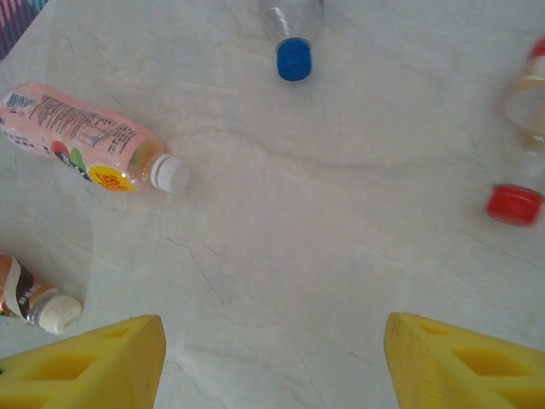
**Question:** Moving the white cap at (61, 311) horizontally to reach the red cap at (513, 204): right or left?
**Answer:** right

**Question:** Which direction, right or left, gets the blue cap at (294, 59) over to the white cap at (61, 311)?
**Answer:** left

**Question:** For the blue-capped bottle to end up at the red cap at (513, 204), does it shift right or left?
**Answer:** right

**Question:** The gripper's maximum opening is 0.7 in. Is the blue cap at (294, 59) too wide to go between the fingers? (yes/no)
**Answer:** Yes

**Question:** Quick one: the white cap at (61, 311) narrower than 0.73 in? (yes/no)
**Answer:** No

